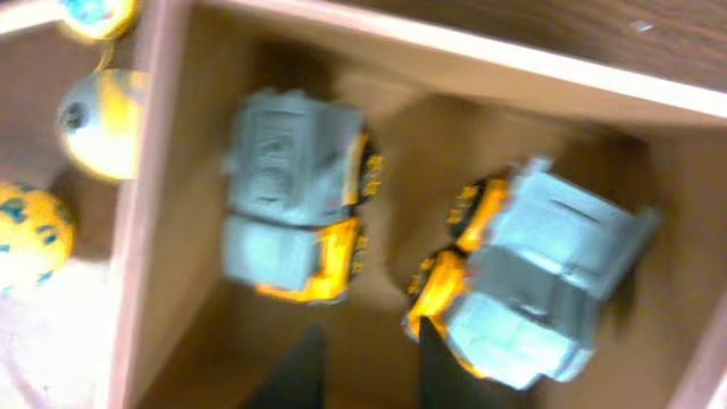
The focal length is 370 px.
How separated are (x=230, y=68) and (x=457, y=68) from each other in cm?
8.9

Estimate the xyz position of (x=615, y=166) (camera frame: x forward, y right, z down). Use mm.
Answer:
(182, 127, -18)

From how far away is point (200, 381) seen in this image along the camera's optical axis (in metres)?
0.19

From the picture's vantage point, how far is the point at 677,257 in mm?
122

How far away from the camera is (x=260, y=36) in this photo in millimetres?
163

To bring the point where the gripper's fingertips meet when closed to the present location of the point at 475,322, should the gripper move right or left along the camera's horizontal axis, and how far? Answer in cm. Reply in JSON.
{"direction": "right", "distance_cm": 4.2}

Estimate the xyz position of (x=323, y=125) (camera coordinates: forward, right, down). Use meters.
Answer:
(0.144, -0.014, -0.030)

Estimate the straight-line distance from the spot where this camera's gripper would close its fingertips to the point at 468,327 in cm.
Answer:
5.8

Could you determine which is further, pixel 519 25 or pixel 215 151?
pixel 519 25

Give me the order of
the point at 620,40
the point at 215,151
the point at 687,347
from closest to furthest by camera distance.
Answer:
the point at 687,347
the point at 215,151
the point at 620,40

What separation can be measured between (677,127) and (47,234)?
1.026 feet

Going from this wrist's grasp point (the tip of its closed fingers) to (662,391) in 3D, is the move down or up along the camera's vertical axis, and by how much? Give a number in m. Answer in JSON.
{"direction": "down", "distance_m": 0.023}

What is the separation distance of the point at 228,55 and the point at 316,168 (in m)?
0.06

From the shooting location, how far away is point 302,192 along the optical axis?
0.15 meters

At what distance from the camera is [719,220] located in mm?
112

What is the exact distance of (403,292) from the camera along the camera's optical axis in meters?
0.21

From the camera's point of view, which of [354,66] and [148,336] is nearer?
[148,336]

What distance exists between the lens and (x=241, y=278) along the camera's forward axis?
0.16 m

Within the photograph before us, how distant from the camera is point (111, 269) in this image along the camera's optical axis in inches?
10.01

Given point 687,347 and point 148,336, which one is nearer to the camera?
point 687,347

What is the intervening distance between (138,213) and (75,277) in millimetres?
190

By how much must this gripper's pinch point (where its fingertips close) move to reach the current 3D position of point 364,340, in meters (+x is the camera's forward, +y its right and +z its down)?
(0.128, 0.003, 0.048)

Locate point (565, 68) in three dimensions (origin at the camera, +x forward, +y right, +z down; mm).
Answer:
(97, 54, -36)

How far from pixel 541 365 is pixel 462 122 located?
0.393ft

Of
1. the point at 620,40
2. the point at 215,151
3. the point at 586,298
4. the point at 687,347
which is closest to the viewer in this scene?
the point at 687,347

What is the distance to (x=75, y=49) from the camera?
235 mm

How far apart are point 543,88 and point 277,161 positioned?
97mm
